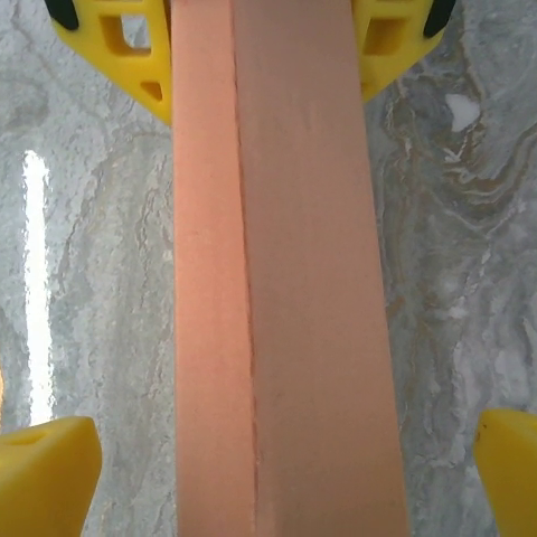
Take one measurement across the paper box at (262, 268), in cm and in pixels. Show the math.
True size: about 4.1 cm
Edges: (174, 270), (379, 266)
Apparent size = sqrt((379 - 174)^2 + (270 - 266)^2) = 205 px
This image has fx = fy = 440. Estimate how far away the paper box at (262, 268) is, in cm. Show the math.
Depth = focal length * true size / apparent size = 440 * 4.1 / 205 = 8.8 cm
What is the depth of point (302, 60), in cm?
9.8
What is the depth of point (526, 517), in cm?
7.6
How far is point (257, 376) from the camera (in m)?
0.08
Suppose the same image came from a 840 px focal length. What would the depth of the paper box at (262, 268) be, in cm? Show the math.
Depth = focal length * true size / apparent size = 840 * 4.1 / 205 = 16.8 cm
